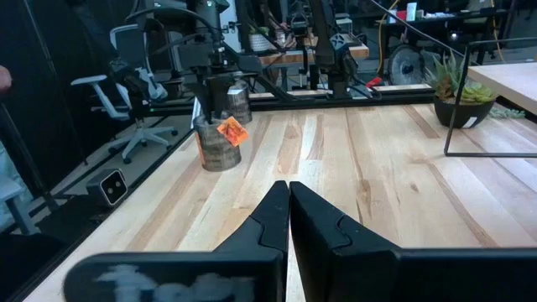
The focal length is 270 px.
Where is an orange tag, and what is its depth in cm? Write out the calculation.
Pixel: (233, 131)
Endpoints: (224, 121), (243, 141)
Span in the image = √((243 - 224)² + (141 - 121)²) = 28 px
Real span ≈ 5.1 cm
Depth = focal length · real span / span in the image = 270 · 5.1 / 28 = 49.2 cm
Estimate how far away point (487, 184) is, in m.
0.378
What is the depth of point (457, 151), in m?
0.464
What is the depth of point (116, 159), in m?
2.652
